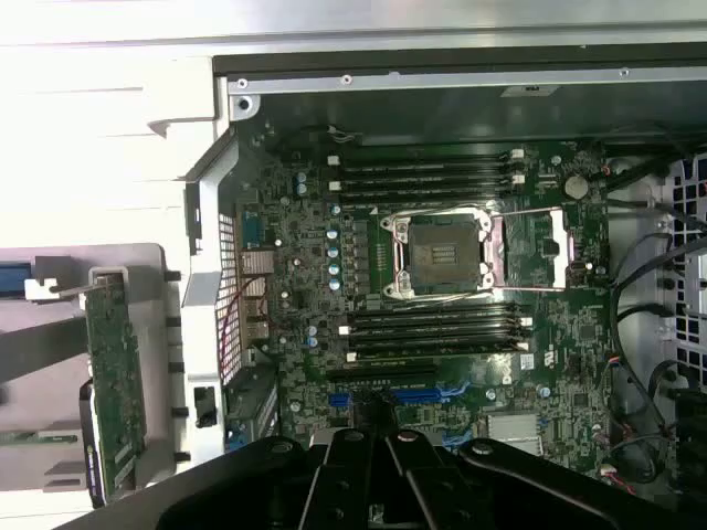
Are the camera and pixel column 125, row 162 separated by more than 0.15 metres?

yes

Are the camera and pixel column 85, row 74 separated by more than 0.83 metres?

no

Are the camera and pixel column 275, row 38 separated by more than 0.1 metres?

yes

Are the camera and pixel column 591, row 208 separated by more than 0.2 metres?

yes

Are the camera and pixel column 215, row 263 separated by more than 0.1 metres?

yes

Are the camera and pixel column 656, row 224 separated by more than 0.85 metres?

no

